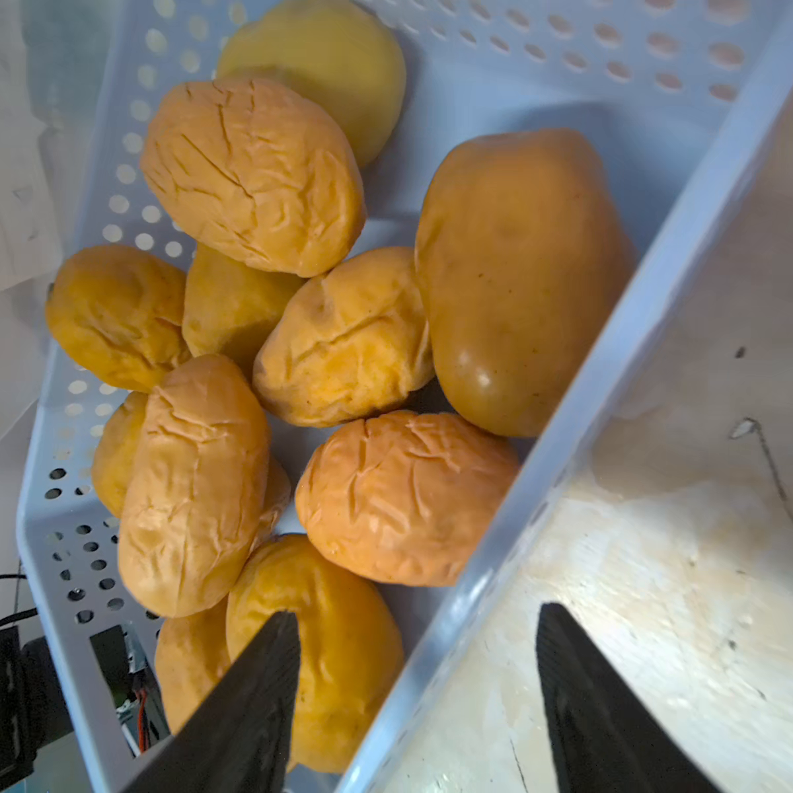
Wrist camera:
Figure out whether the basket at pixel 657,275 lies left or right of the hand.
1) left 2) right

2)

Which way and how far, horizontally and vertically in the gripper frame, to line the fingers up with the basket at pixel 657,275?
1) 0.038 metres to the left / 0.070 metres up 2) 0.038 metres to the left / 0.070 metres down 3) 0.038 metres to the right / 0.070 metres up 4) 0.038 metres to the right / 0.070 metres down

3)

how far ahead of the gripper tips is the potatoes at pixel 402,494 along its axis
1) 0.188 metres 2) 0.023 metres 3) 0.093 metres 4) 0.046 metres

4)

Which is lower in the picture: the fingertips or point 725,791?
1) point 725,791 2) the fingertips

1)

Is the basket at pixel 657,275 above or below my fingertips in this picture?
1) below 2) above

2)

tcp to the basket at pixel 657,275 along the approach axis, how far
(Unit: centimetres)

0.9 centimetres.

